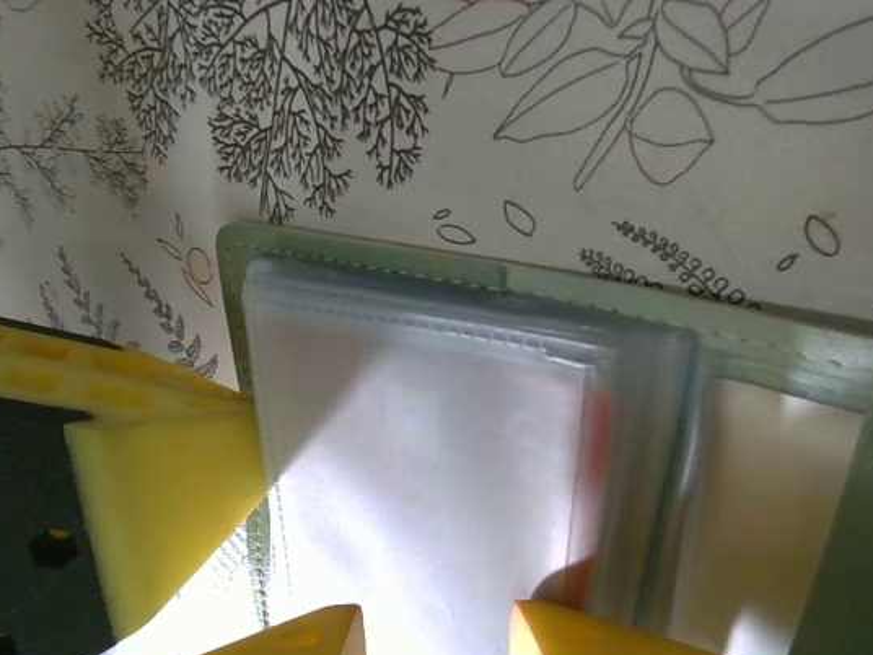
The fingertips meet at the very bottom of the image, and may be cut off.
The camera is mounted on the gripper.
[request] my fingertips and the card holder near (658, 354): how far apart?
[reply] 0.051m.
